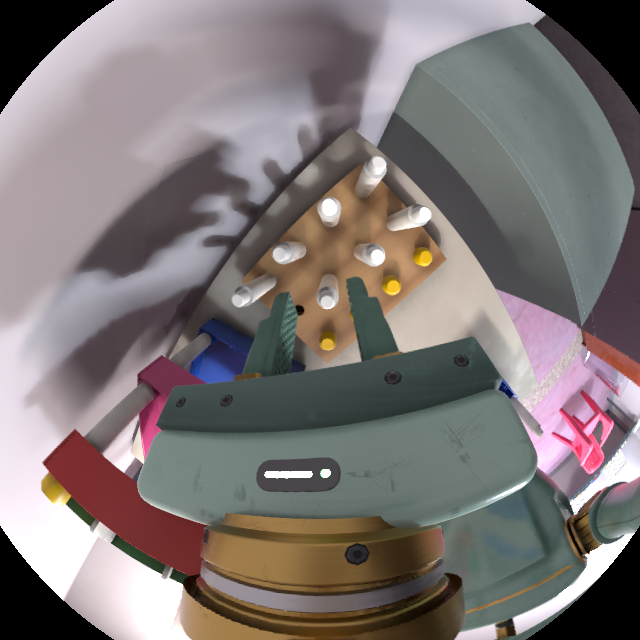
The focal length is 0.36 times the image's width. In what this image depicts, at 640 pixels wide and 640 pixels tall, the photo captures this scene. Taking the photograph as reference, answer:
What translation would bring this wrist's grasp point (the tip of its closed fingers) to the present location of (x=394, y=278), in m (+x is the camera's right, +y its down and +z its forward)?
(0.081, -0.031, 0.088)

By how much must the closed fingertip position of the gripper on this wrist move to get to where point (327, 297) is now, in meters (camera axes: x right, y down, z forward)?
(0.005, -0.002, 0.016)

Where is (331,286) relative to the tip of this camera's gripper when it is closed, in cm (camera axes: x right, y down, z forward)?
(0.9, -1.2, 3.1)

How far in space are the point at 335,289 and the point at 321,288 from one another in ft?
0.037

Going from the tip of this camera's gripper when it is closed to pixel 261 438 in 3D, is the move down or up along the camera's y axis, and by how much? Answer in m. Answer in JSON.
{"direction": "down", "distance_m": 0.045}

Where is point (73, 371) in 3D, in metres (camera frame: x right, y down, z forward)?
(-0.211, 0.044, 0.110)

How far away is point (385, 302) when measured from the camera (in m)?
0.262

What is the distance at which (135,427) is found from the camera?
45.1cm

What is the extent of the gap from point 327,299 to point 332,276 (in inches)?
3.08

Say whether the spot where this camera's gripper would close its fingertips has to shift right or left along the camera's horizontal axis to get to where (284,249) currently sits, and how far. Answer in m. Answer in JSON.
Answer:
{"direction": "left", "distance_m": 0.026}

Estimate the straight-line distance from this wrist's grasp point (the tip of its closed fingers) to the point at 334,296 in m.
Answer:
0.026

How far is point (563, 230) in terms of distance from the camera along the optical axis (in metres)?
0.201

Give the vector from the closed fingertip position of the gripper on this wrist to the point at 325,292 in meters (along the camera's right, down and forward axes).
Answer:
(0.004, -0.006, 0.020)

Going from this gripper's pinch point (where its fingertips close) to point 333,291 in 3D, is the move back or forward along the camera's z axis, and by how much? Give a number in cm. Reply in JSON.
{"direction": "forward", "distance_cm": 2.8}

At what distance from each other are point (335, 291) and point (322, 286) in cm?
1.2

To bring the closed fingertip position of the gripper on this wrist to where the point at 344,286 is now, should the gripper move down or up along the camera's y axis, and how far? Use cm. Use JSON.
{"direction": "up", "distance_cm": 2.3}

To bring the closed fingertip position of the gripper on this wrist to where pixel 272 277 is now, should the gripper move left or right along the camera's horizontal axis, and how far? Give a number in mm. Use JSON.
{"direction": "left", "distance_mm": 54}

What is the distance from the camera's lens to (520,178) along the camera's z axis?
197 mm

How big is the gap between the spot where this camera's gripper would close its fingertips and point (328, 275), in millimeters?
96

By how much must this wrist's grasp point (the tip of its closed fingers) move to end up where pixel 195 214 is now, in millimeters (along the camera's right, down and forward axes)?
(-105, -74, 8)
